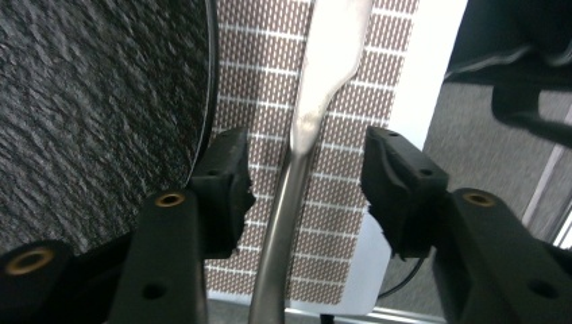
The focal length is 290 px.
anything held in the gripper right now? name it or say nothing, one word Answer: nothing
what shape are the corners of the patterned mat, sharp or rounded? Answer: rounded
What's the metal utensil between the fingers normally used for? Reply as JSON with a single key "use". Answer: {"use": "cutting or spreading food"}
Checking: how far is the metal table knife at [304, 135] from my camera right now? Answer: 0.114 meters
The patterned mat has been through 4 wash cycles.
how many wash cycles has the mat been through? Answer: 4 wash cycles
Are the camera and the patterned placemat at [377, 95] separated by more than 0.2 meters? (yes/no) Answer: no
